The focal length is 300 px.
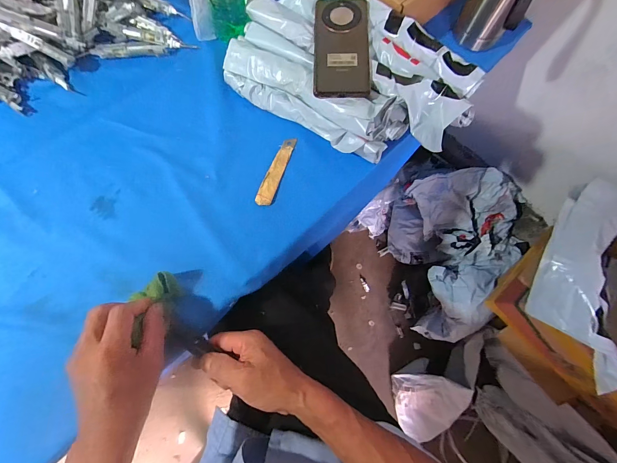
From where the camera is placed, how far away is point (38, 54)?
0.450 m

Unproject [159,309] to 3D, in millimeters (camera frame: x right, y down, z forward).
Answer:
(-174, 90, 350)

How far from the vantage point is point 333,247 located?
1.035 metres

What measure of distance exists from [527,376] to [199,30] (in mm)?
1064

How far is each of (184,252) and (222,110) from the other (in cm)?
22.8

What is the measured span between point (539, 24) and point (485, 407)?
944mm

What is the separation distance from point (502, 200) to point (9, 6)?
3.405ft

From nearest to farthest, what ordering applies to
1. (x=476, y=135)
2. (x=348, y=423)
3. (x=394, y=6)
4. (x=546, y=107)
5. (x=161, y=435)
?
(x=348, y=423) < (x=394, y=6) < (x=546, y=107) < (x=476, y=135) < (x=161, y=435)

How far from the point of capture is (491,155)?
786 mm

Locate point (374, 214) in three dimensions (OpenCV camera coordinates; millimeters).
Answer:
(218, -56, 990)

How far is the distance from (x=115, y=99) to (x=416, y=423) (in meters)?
1.052

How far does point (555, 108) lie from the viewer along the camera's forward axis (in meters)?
0.607

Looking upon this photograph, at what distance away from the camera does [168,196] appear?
423 mm

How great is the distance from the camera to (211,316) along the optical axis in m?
0.377

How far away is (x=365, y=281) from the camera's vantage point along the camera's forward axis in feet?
3.338

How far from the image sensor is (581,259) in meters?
0.461

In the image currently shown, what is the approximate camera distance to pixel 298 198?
42.2cm

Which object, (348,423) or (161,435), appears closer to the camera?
(348,423)

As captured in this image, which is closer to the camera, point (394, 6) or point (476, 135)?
point (394, 6)

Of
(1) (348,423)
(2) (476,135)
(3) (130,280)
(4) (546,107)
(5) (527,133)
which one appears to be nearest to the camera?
(1) (348,423)

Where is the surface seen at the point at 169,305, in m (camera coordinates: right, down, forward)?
(-0.168, 0.090, 0.363)

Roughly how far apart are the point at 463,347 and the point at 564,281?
17.11 inches

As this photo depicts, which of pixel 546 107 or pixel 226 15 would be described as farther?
pixel 546 107
